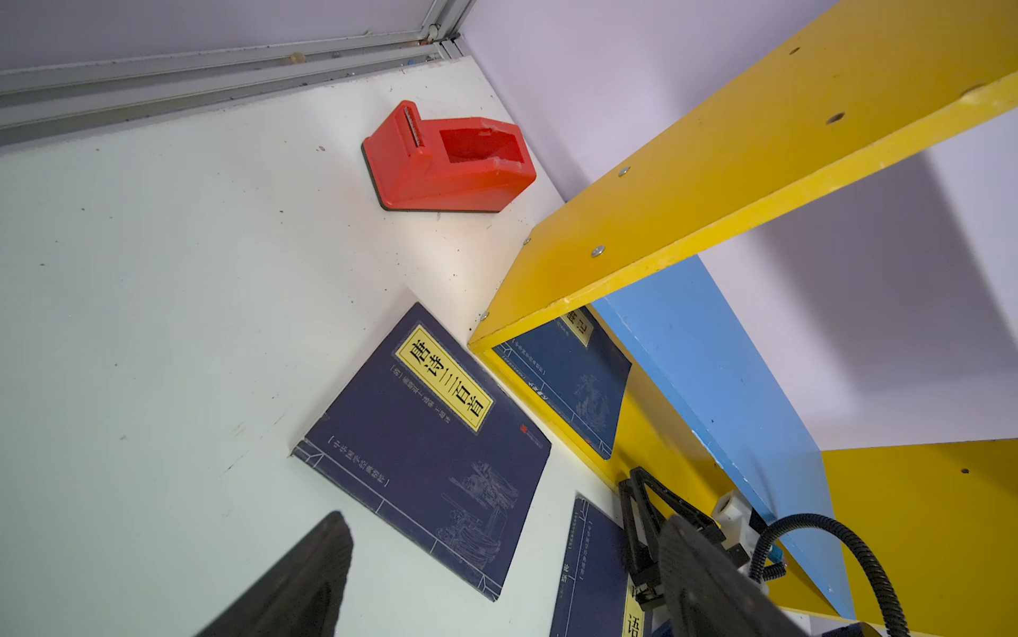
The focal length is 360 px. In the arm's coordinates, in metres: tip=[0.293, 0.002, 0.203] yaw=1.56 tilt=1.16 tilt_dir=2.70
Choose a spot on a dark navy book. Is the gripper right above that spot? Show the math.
Dark navy book: pixel (422, 441)
Where the gripper would land: (287, 536)
Error right in the image: about 0.077 m
Error up in the image: about 0.061 m
Image right, in the arm's axes = (cos(yaw), sin(yaw)) = (cos(1.56), sin(1.56)) = (0.011, 1.000)
Image up, in the arm's axes = (-sin(yaw), cos(yaw)) = (-1.000, 0.011)
Move = error right * image right + error up * image up = 0.077 * (0.011, 1.000) + 0.061 * (-1.000, 0.011) = (-0.060, 0.078) m
New position = tip + move = (0.293, 0.002) + (-0.060, 0.078) = (0.233, 0.080) m
Length of the move = sqrt((-0.060)^2 + 0.078^2) = 0.098 m
Lined up (within 0.02 m)? 0.098 >= 0.02, so no
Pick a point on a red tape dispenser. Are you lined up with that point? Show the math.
Red tape dispenser: pixel (440, 164)
Where the gripper would land: (287, 536)
Error right in the image: about 0.027 m
Error up in the image: about 0.260 m
Image right, in the arm's axes = (cos(yaw), sin(yaw)) = (cos(1.56), sin(1.56)) = (0.011, 1.000)
Image up, in the arm's axes = (-sin(yaw), cos(yaw)) = (-1.000, 0.011)
Move = error right * image right + error up * image up = 0.027 * (0.011, 1.000) + 0.260 * (-1.000, 0.011) = (-0.260, 0.030) m
New position = tip + move = (0.293, 0.002) + (-0.260, 0.030) = (0.033, 0.032) m
Length of the move = sqrt((-0.260)^2 + 0.030^2) = 0.262 m
Lined up (within 0.02 m)? 0.262 >= 0.02, so no
